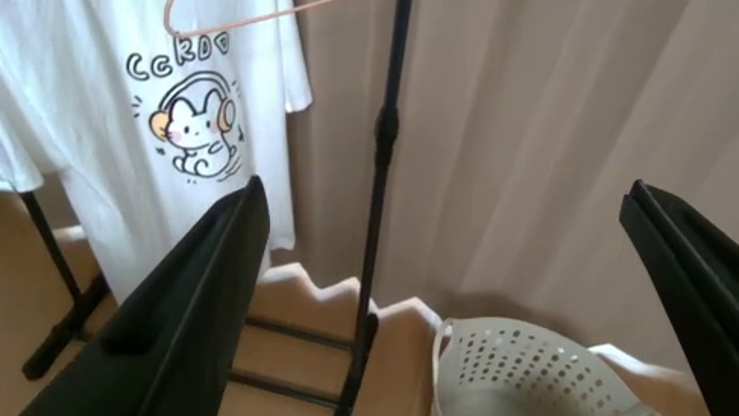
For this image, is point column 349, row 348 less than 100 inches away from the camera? Yes
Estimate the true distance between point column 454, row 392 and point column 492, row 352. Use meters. 0.142 meters
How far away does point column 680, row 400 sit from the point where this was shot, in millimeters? 1195 millimeters
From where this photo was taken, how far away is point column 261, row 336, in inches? 50.2 inches
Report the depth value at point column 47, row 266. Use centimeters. 136.0 centimeters
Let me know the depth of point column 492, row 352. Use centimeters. 123.9 centimeters
